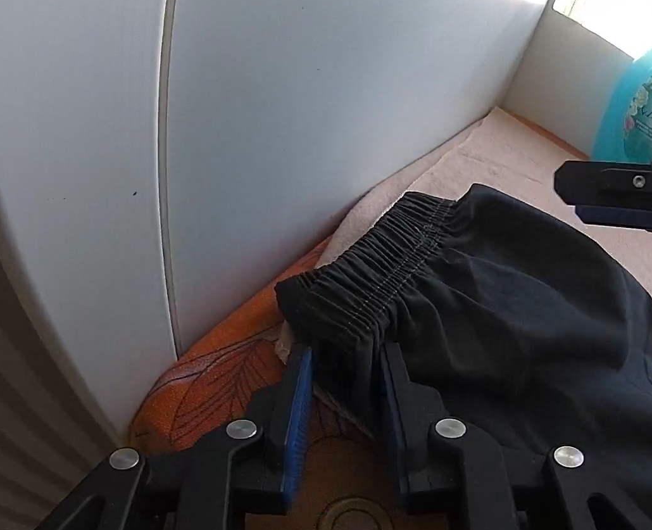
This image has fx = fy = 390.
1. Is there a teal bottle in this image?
yes
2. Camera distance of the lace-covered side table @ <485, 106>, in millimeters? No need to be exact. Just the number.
no lace-covered side table in view
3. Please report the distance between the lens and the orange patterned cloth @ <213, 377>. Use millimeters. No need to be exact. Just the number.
131
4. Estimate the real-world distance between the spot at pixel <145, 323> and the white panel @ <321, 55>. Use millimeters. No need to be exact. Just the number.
101
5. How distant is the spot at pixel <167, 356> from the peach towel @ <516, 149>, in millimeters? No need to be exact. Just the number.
393
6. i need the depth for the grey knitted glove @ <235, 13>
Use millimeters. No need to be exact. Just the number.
not in the image
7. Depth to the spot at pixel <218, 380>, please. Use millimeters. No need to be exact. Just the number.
130
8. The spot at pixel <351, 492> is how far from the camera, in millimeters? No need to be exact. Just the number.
109
